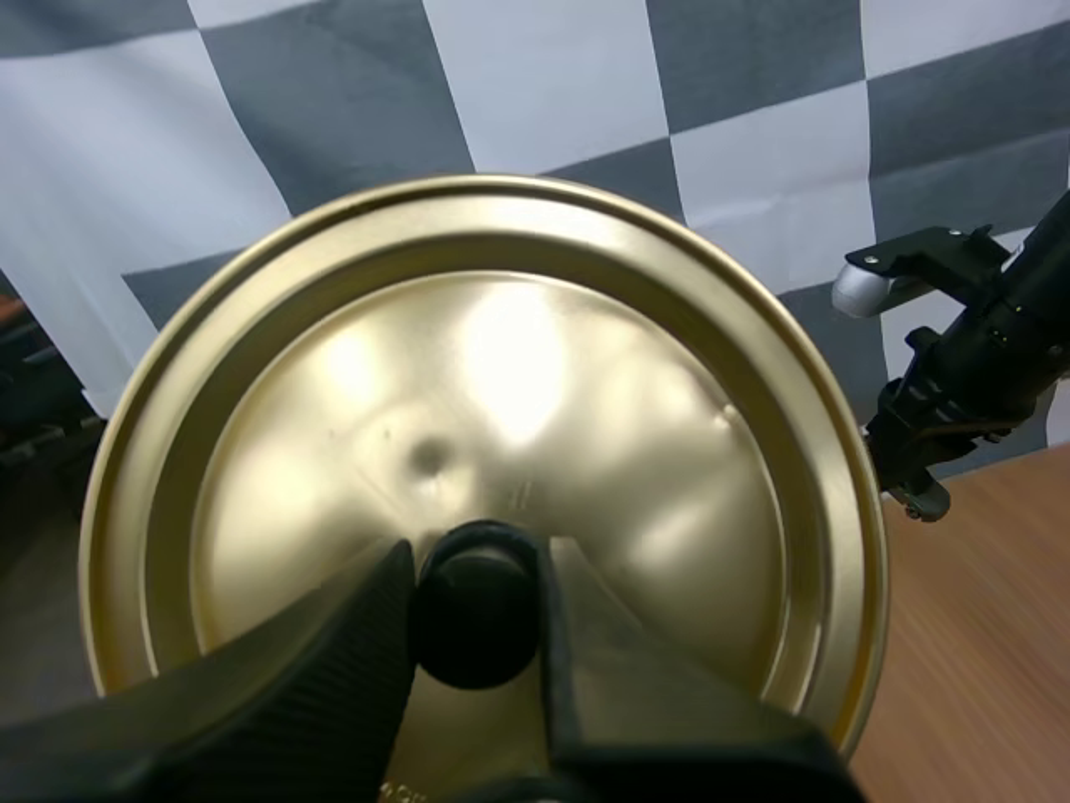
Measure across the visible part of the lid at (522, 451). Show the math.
Real size ≈ 16.7 cm
Edges: (114, 418), (872, 480)
Size in pixels = √((872 - 114)² + (480 - 418)²) = 761 px
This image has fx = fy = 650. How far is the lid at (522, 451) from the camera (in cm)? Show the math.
Distance from the camera = focal length × real size / size in pixels = 650 × 16.7 / 761 = 14.3 cm
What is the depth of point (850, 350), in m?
0.598
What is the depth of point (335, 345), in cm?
15.2
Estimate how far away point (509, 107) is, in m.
0.497
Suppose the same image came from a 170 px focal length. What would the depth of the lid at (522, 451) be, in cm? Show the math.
Distance from the camera = focal length × real size / size in pixels = 170 × 16.7 / 761 = 3.7 cm
